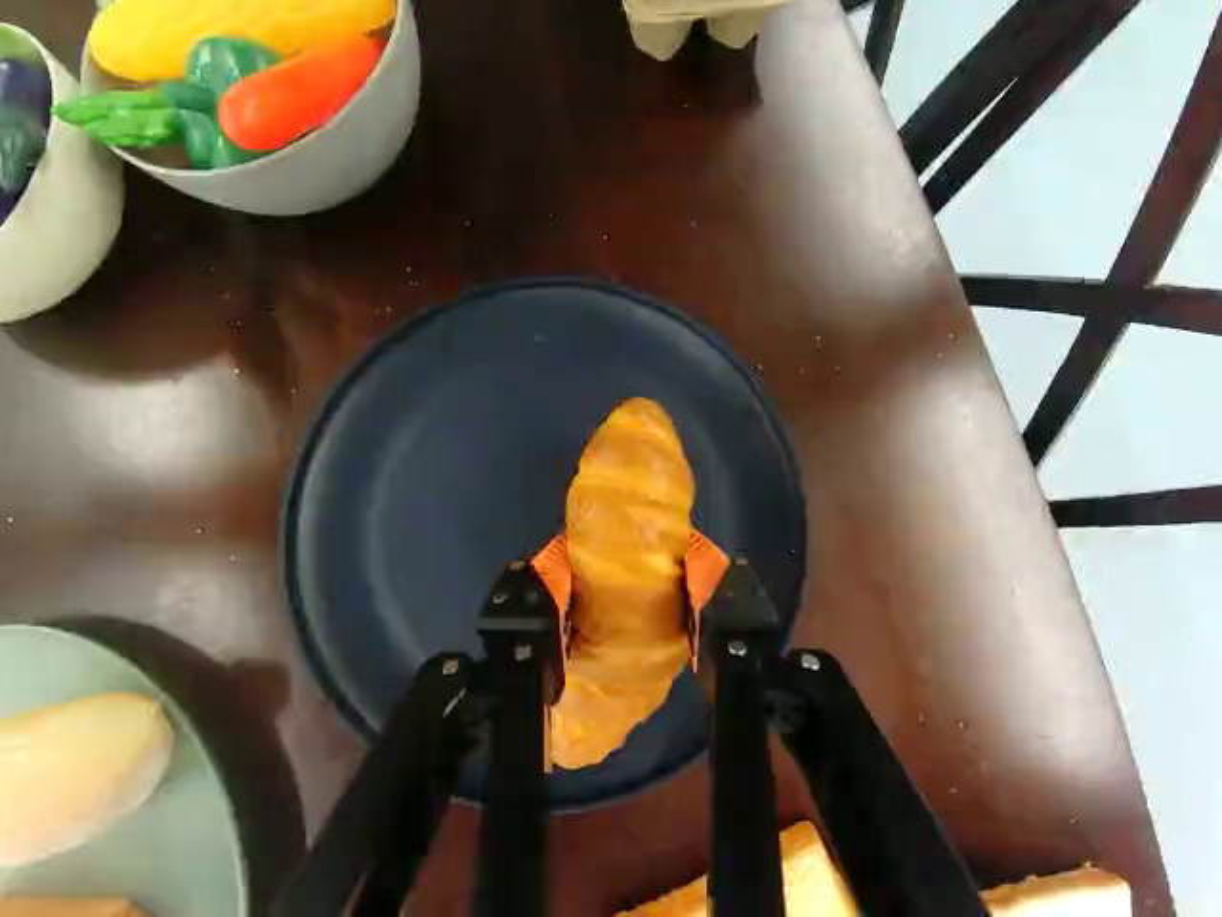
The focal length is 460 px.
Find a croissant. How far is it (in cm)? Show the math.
Position in the image: (634, 486)
Edges: (616, 747), (639, 398)
Apparent size = sqrt((639 - 616)^2 + (747 - 398)^2) = 350 px
True size: about 13.2 cm
Distance from the camera = focal length * true size / apparent size = 460 * 13.2 / 350 = 17.3 cm
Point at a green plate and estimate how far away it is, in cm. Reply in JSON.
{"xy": [172, 858], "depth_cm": 21.2}
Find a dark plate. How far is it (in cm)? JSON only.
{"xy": [440, 453], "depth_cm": 23.7}
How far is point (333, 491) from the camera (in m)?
0.228
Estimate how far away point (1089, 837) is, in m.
0.216
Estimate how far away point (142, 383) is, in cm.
24.9
